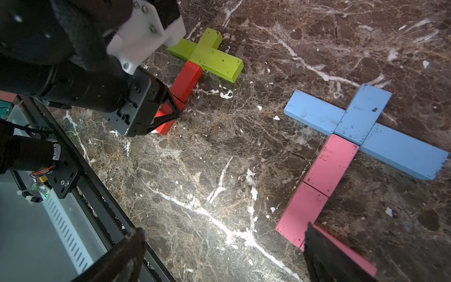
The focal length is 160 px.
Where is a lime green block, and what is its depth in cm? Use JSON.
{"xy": [182, 50], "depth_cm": 27.7}
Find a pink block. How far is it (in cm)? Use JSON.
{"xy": [331, 163], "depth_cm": 17.5}
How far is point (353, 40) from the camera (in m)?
0.203
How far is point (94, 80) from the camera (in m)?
0.140
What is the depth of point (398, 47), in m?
0.186
